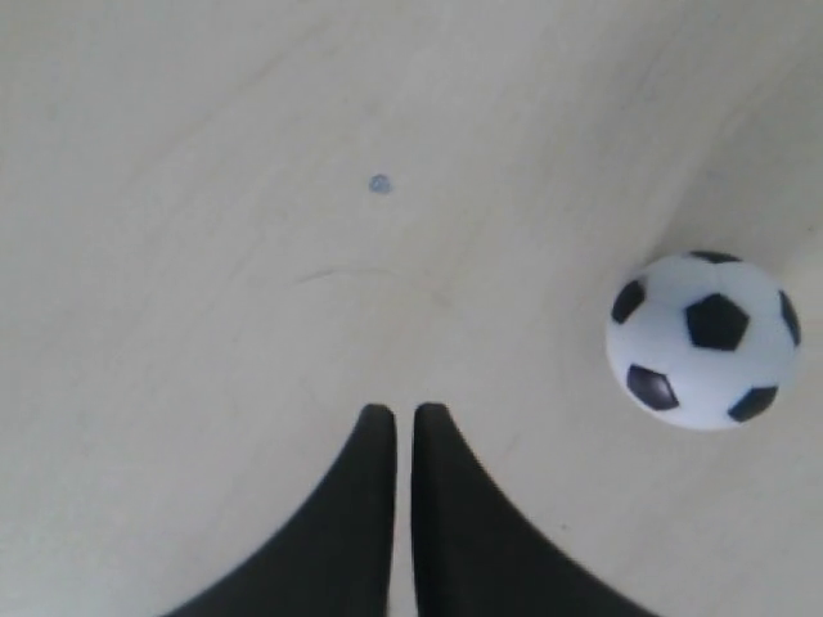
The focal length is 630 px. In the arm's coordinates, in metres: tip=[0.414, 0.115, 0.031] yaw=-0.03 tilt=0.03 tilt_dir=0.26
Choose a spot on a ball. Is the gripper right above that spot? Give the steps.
Ball: at (704, 328)
Going straight down, the gripper lands at: (401, 366)
Gap right in the image ≈ 0.053 m
Gap up in the image ≈ 0.025 m
Image right, in the arm's axes = (cos(yaw), sin(yaw)) = (cos(-0.03), sin(-0.03)) = (1.000, -0.030)
Image up, in the arm's axes = (-sin(yaw), cos(yaw)) = (0.030, 1.000)
Move = gap right × image right + gap up × image up = 0.053 × (1.000, -0.030) + 0.025 × (0.030, 1.000) = (0.054, 0.023) m
Target = tip + move = (0.414, 0.115) + (0.054, 0.023) = (0.468, 0.138) m
Distance to move = √(0.054² + 0.023²) = 0.059 m
Lined up (within 0.02 m)? 0.059 ≥ 0.02, so no
